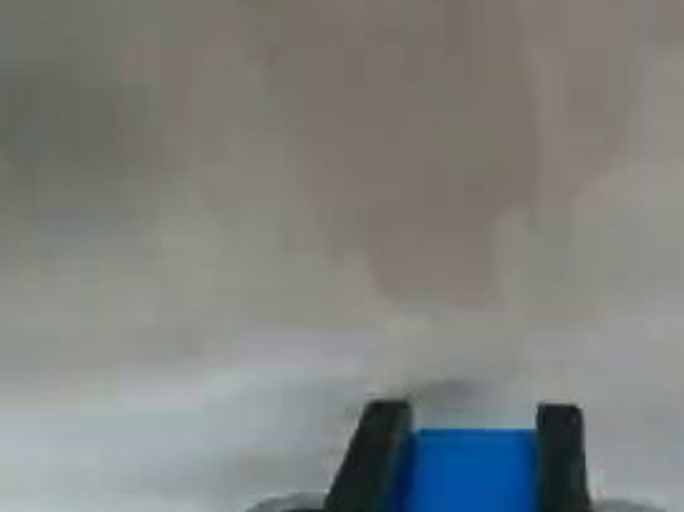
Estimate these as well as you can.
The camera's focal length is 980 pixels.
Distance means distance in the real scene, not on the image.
From pixel (x=347, y=271) to pixel (x=147, y=228) it is 3.2 cm.
Pixel (x=147, y=228) lies at roughly 16.2 cm from the camera.
In the depth comparison of pixel (x=541, y=64) and pixel (x=352, y=394), the closer one is pixel (x=541, y=64).
Pixel (x=347, y=271) is at a depth of 16.2 cm.
From the lens, pixel (x=367, y=187) is about 15.3 cm away.
The direct distance between pixel (x=352, y=394) and pixel (x=367, y=187) works out to 4.2 cm.
Seen from the camera, pixel (x=455, y=157) lies at a depth of 14.8 cm.
